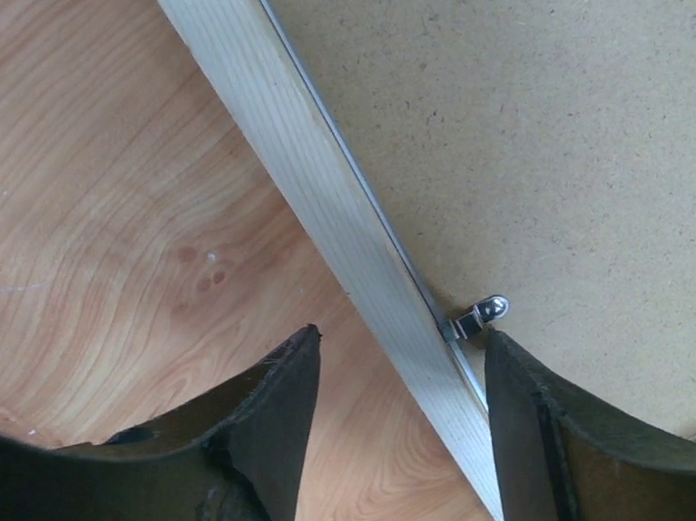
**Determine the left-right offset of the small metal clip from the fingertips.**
Right by 18 mm

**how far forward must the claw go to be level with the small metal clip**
7 mm

